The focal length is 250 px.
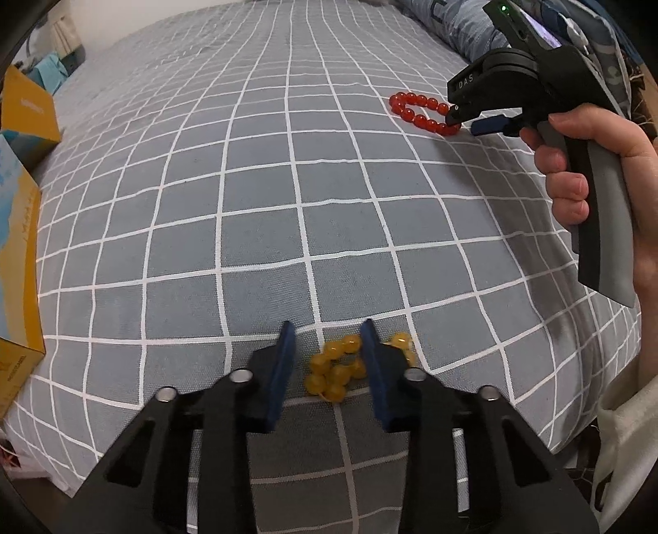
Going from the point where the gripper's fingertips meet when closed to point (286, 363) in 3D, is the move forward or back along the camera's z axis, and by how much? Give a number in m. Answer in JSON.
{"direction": "back", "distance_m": 0.041}

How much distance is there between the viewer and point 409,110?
206mm

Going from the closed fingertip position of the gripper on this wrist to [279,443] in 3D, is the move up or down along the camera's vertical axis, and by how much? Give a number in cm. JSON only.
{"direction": "down", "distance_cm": 4.3}

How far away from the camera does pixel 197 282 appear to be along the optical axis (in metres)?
0.125

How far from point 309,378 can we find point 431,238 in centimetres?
10.9

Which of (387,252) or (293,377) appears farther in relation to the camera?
(387,252)

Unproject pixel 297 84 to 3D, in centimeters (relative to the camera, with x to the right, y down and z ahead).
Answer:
(-3.3, -21.2, 23.0)

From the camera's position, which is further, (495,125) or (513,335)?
(495,125)

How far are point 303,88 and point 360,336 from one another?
258mm

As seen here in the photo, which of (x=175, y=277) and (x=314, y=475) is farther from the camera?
(x=175, y=277)

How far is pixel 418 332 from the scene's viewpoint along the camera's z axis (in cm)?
12.4

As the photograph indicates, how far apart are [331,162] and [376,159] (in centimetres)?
3.5

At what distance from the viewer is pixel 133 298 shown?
0.117 meters

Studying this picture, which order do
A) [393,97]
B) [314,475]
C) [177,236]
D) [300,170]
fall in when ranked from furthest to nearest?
[393,97] > [300,170] > [177,236] > [314,475]

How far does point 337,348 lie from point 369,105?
22.8 centimetres

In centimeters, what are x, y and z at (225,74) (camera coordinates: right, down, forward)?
(-14.2, -27.3, 25.2)

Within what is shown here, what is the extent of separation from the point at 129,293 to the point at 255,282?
8.2 centimetres

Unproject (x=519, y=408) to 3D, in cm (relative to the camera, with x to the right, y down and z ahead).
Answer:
(11.4, 8.3, 10.0)

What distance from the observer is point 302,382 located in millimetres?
107

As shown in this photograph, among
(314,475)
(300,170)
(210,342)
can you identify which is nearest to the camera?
(314,475)

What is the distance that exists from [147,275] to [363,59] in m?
0.427

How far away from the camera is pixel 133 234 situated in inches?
5.28

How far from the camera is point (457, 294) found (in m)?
0.134

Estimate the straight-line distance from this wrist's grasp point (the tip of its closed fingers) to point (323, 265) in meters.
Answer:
0.038

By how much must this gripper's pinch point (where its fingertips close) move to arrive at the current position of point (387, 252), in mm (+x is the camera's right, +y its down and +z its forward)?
(35, -45, 12)

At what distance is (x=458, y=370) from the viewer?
0.113 meters

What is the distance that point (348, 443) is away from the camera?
0.312ft
